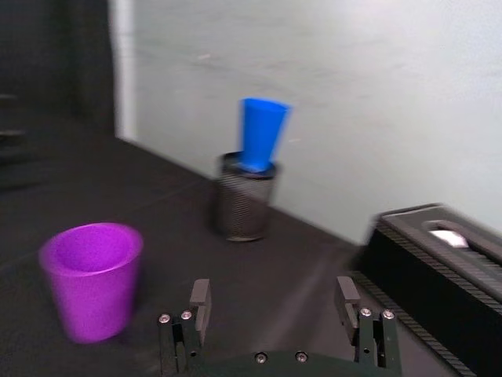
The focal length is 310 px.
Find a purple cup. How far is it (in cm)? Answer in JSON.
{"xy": [89, 262], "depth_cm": 27.3}
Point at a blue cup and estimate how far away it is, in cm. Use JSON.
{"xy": [263, 115], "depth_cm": 37.1}
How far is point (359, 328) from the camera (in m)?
0.134
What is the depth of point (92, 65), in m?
0.903
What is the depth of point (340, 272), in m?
0.396
